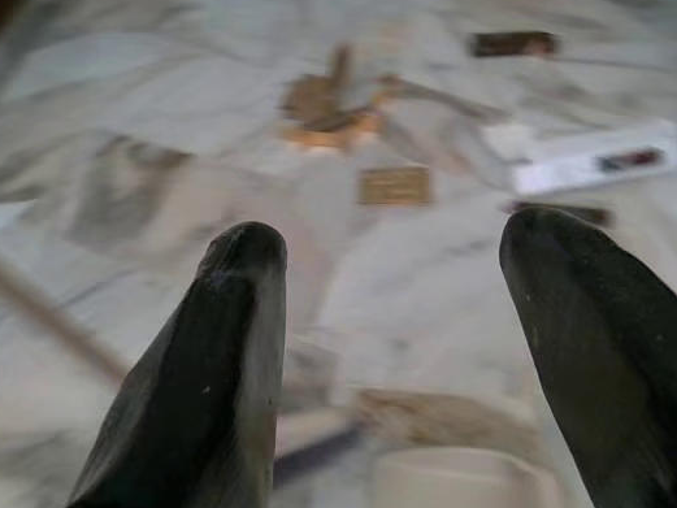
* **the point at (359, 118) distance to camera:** 116 cm.
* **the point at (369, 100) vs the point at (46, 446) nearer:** The point at (46, 446).
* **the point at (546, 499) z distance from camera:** 69 cm.
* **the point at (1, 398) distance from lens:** 89 cm.
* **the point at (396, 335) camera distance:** 86 cm.
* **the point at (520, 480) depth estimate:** 71 cm.
